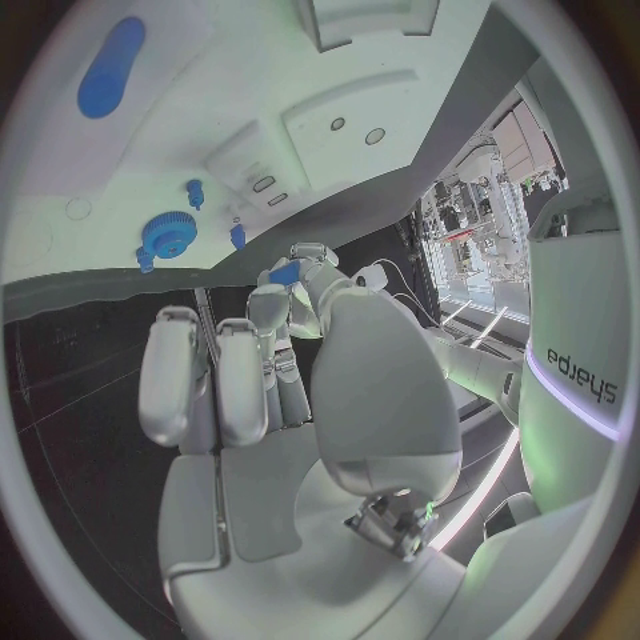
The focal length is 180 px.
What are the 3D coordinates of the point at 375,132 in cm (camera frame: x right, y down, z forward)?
(5.9, -14.3, 13.0)

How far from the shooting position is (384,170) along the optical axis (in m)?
0.212

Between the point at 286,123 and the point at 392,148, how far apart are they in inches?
5.33

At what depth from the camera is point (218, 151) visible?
0.102 m

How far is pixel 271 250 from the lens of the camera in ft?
1.298

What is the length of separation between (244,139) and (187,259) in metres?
0.209

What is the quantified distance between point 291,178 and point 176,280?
0.285 meters

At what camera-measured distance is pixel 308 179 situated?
0.595 ft

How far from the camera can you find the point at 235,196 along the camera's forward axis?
16.6cm

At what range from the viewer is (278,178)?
6.18 inches

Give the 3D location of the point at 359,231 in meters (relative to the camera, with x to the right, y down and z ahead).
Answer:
(0.145, -0.226, 0.536)

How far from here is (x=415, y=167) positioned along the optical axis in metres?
0.224

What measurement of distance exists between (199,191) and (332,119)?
11.9 cm

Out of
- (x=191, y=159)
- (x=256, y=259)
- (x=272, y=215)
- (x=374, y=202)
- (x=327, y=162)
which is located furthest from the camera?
(x=256, y=259)

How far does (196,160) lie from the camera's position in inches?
3.91

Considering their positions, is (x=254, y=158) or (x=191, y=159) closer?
(x=191, y=159)

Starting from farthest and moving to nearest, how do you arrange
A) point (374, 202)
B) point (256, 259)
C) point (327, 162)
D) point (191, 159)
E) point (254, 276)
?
point (254, 276) > point (256, 259) > point (374, 202) > point (327, 162) > point (191, 159)

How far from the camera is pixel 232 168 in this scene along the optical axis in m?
0.119

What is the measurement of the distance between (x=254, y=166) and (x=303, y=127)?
0.163 feet

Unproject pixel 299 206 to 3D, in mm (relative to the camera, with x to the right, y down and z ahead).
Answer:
(-21, -134, 243)

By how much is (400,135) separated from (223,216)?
0.712 ft

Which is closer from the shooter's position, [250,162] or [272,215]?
[250,162]

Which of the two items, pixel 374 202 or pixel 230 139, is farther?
pixel 374 202
